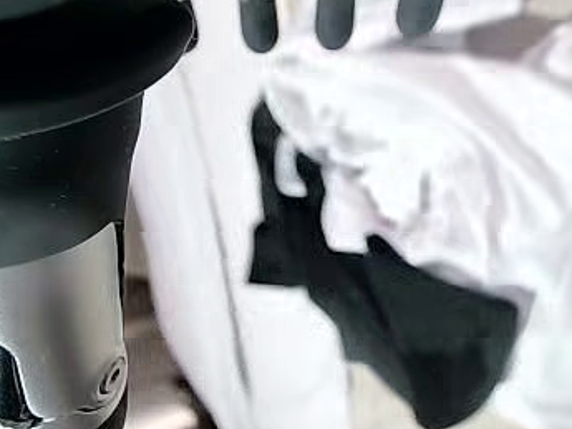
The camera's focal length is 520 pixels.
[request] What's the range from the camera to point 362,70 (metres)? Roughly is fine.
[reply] That's 0.43 m.
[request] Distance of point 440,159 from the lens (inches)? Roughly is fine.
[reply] The camera is 15 in from point 440,159.
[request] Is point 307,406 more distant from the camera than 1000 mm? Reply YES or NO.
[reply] NO
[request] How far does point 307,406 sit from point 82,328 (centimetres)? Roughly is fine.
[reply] The distance is about 74 cm.
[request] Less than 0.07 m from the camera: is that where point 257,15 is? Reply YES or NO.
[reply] NO
